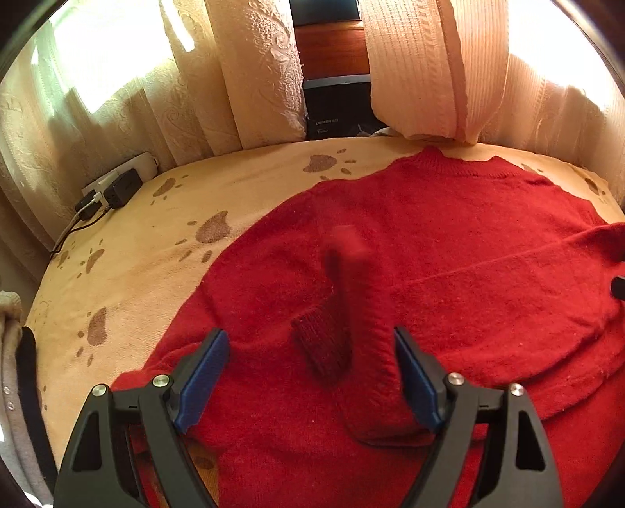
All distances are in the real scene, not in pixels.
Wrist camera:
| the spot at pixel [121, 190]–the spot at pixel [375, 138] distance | 39.6 cm |
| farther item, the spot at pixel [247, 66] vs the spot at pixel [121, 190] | The spot at pixel [121, 190] |
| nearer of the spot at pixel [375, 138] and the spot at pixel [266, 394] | The spot at pixel [266, 394] |
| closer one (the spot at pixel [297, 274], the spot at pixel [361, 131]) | The spot at pixel [297, 274] |
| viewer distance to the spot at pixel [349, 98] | 24.3 cm |
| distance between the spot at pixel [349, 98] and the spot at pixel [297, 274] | 24.1 cm |
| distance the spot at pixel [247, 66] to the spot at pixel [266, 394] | 28.4 cm |
